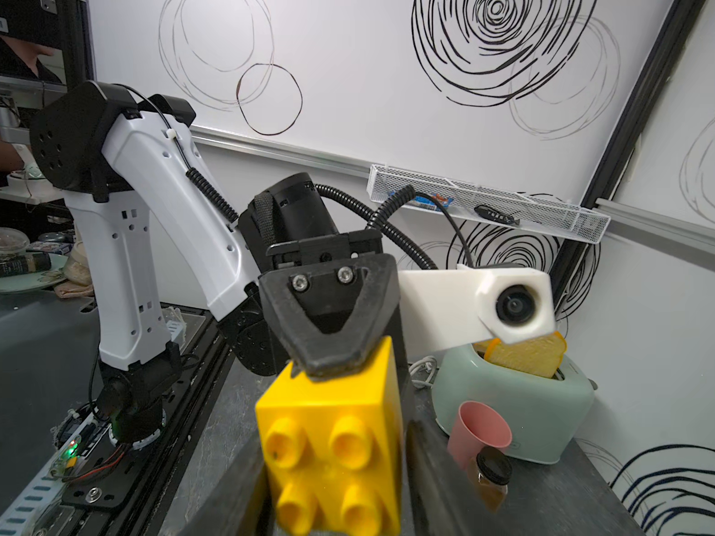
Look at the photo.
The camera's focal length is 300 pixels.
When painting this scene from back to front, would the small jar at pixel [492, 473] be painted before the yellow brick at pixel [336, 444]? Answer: Yes.
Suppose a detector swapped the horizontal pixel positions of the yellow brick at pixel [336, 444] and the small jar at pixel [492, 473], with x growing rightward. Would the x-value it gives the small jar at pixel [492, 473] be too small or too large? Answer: Too small.
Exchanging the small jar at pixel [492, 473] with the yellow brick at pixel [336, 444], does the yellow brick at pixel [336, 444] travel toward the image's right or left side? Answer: Right.
